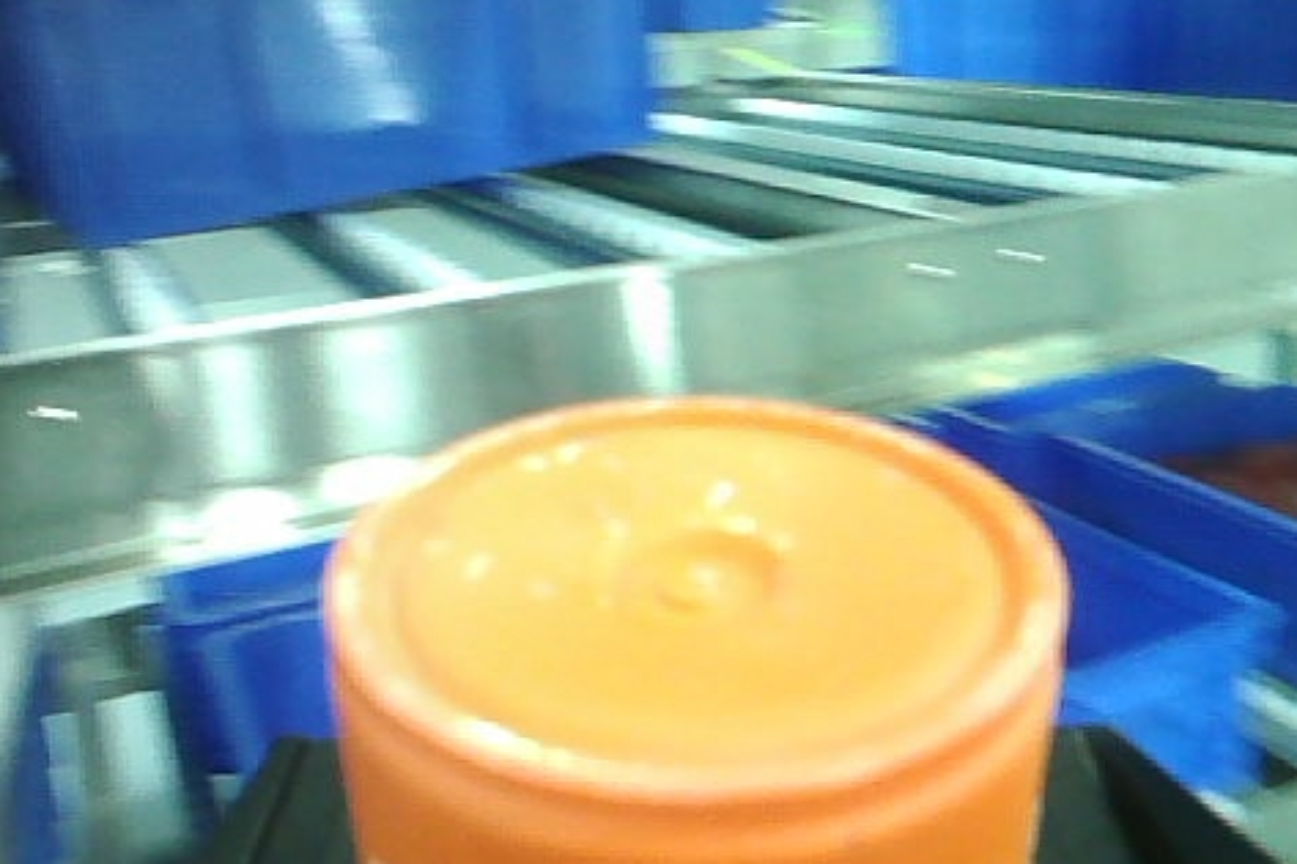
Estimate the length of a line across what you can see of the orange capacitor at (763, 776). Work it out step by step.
True span ≈ 4.2 cm
Opposite edges: (344, 776), (1046, 776)
Span in pixels = 1046 - 344 = 702 px
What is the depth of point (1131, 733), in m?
1.085
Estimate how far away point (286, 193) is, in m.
0.960
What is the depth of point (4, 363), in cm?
54.5
